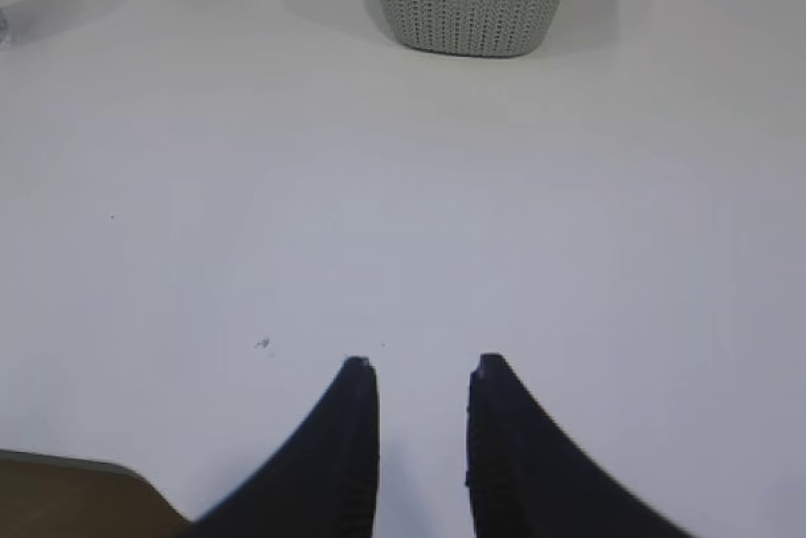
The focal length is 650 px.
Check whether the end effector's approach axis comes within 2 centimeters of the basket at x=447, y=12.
Nope

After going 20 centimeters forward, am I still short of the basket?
Yep

